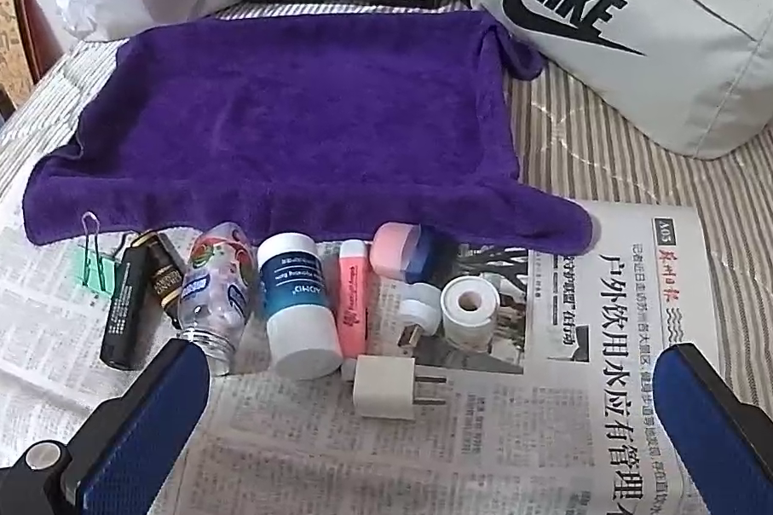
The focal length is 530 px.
Q: If someone blew on the grey Nike bag at pixel x=711, y=16 from the side facing away from the middle of the photo, which way would it drift in the image, left or right?
a. left b. right
A: a
Q: Reading the picture upward from its lower edge, which comes last, the tape roll or the white plug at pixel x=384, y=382?
a. the tape roll b. the white plug
A: a
Q: Taking image rows numbered from the top, is the row of the tape roll minus the row of the white plug positive or negative?
a. positive b. negative
A: b
Q: Along a one-metre shelf, which could you line up more of, end to end: the tape roll or the grey Nike bag at pixel x=711, y=16?
a. the grey Nike bag b. the tape roll
A: b
